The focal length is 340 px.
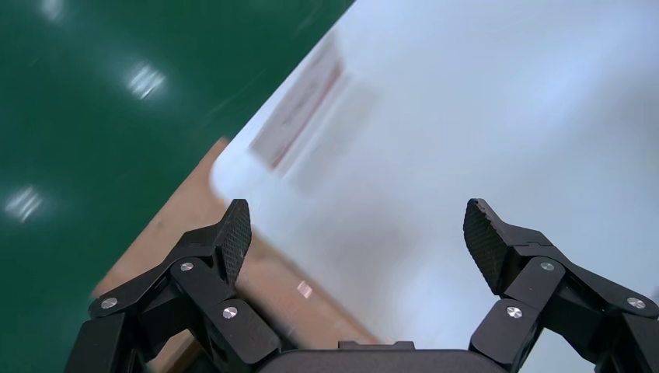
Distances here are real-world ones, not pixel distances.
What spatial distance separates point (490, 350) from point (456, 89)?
0.502 meters

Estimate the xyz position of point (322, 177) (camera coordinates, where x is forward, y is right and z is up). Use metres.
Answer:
(0.506, -0.013, 0.020)

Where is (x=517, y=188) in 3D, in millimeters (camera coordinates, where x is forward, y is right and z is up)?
(486, 270, 3)

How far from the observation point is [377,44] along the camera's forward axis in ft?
1.734

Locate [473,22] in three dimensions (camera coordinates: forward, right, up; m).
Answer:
(0.524, 0.223, 0.263)

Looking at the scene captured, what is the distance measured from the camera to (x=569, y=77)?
50.4 cm

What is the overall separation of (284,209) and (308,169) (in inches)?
2.75

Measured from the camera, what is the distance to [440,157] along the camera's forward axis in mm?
500

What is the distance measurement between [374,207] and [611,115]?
37.5 centimetres

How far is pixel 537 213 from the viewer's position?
479 millimetres

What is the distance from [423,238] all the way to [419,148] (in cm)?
13.4

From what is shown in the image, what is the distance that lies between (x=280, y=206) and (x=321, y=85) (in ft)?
0.619

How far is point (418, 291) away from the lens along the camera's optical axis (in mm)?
475

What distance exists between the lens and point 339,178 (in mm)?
505

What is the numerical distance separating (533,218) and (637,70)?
0.276 m

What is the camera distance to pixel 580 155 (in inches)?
19.20

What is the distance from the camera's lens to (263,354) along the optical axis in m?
0.075

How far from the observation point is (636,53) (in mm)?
501
